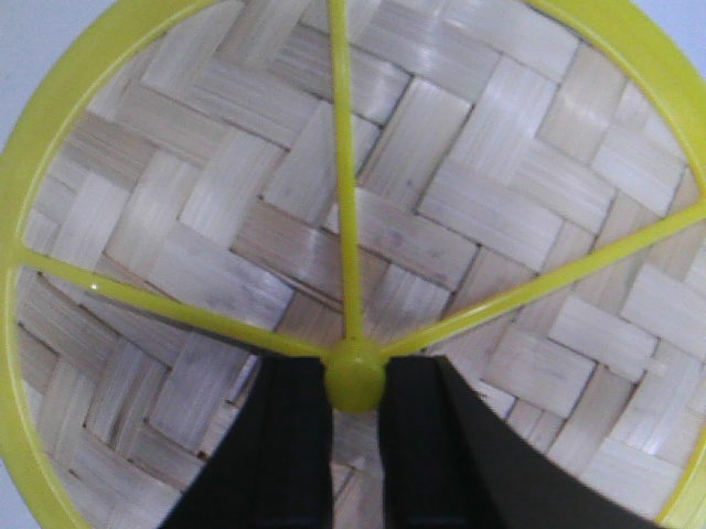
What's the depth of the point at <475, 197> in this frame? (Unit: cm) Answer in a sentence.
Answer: The camera sees the point at <475, 197> at a depth of 13.8 centimetres.
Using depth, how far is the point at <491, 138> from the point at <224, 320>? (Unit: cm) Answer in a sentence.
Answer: distance from the point at <491, 138> to the point at <224, 320> is roughly 8.2 centimetres
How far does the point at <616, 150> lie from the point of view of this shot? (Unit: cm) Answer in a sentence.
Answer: The range from the camera to the point at <616, 150> is 14.5 centimetres.
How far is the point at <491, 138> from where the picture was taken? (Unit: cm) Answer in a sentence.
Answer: From the viewpoint of this photo, the point at <491, 138> is 13.9 centimetres away.
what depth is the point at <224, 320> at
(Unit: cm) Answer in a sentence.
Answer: The estimated depth of the point at <224, 320> from the camera is 13.5 centimetres.
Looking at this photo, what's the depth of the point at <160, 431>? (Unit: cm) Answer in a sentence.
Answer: In this image, the depth of the point at <160, 431> is roughly 13.5 centimetres.
